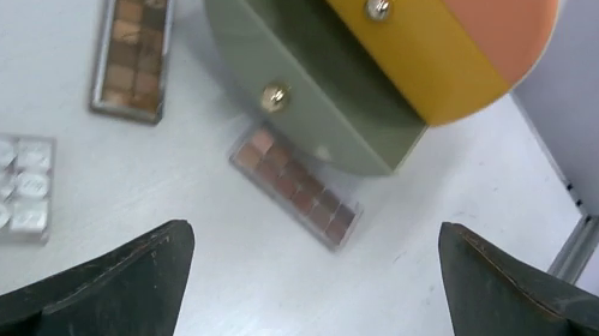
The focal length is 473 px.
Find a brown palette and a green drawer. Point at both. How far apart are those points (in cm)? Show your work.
Brown palette: pixel (132, 43), depth ≈ 37.8 cm
Green drawer: pixel (316, 67), depth ≈ 36.7 cm
Gap in the image plane ≈ 15.0 cm
Depth gap = 37.8 - 36.7 = 1.1 cm
Distance = sqrt(gap in the image plane^2 + depth gap^2) = sqrt(15.0^2 + 1.1^2) = 15.0 cm
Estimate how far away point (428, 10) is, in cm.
34.9
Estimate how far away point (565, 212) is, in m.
0.674
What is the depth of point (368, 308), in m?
0.439
